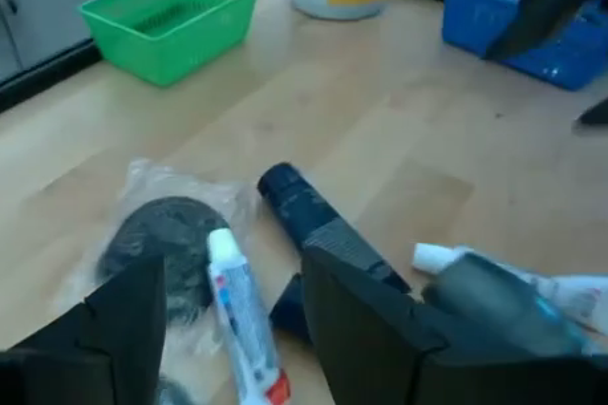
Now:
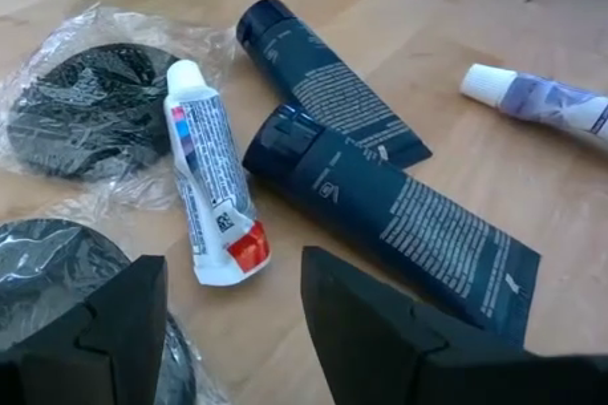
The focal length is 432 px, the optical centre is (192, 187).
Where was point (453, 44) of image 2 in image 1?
[432, 171]
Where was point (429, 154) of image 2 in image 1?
[408, 290]
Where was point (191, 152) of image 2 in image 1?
[232, 318]
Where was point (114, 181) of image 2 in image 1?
[178, 330]
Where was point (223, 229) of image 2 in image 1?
[259, 380]
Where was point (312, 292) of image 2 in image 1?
on the gripper
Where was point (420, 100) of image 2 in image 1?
[403, 234]
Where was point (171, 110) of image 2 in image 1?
[215, 278]
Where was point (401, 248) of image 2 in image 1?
hidden
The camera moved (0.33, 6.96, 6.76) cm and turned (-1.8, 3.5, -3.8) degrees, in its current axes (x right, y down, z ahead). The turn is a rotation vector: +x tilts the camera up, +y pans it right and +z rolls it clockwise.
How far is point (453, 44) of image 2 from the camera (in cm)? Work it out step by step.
Same point in image 1: (432, 171)
Lens distortion: small
With the camera's turn undone = (432, 171) rotated by (1.8, -3.5, 3.8) degrees = (400, 173)
Disparity in y = 173 - 44 = 129 px
Pixels from centre = 173 - 187 = -14 px
Depth = (focal length · move down - pixels from centre · move ahead) / disparity = (432 · 6.96 - (-14) · 6.76) / 129 = (3006.72 - (-94.64)) / 129 = 3101.36 / 129 = 24.0 cm
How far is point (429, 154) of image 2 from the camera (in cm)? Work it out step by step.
Same point in image 1: (408, 290)
Lens distortion: small
With the camera's turn undone = (408, 290) rotated by (1.8, -3.5, 3.8) degrees = (368, 286)
Disparity in y = 286 - 154 = 132 px
Pixels from centre = 286 - 187 = 99 px
Depth = (focal length · move down - pixels from centre · move ahead) / disparity = (432 · 6.96 - 99 · 6.76) / 132 = (3006.72 - 669.24) / 132 = 2337.48 / 132 = 17.7 cm
